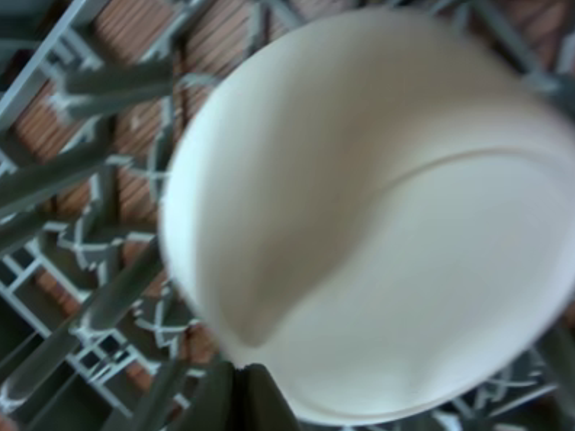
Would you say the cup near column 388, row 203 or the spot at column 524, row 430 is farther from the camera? the spot at column 524, row 430
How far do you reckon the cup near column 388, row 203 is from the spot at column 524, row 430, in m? 0.182 m
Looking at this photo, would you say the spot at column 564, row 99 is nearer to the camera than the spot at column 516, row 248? no
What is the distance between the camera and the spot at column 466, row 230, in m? 0.111 m
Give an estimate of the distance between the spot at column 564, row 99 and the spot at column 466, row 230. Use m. 0.080 m
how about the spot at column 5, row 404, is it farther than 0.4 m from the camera no
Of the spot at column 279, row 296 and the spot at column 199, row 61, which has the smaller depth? the spot at column 279, row 296
